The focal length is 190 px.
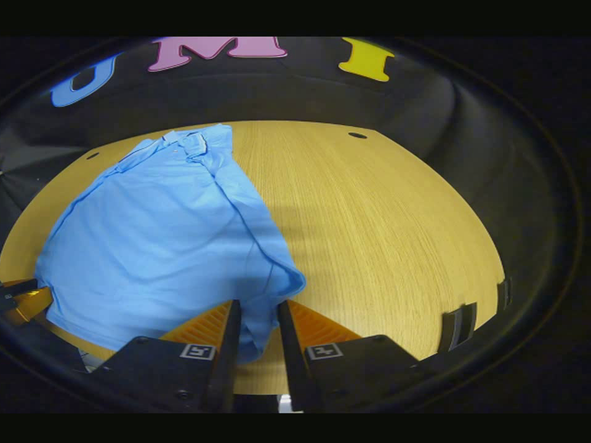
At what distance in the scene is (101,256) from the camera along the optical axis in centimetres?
12.5

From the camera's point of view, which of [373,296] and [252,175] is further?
[252,175]

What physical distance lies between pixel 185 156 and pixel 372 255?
373 millimetres

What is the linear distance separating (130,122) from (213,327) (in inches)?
31.55

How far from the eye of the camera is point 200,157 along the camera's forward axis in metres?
0.296

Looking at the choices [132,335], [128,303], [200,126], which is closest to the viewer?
[132,335]

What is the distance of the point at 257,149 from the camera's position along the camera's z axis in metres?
0.342

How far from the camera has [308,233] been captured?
0.677ft

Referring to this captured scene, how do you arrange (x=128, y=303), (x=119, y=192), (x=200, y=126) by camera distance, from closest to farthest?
(x=128, y=303) < (x=119, y=192) < (x=200, y=126)

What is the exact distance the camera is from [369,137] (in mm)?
533

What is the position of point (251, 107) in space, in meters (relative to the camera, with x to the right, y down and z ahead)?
(-0.116, -0.437, 0.491)

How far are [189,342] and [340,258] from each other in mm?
163

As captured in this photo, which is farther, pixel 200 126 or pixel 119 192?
pixel 200 126

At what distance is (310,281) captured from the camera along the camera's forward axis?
167mm

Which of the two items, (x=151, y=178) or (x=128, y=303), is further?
(x=151, y=178)

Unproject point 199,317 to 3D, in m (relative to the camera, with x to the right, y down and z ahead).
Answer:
(-0.060, 0.071, 0.094)

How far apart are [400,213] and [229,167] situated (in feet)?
0.938

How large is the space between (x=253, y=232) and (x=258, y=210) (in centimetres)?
3.7

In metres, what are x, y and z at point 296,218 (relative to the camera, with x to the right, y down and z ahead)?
(0.001, -0.005, 0.220)

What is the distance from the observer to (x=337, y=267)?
0.592 ft

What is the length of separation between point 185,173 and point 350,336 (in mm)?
324

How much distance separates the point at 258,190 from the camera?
0.248m

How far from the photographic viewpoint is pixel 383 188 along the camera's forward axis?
0.989 ft
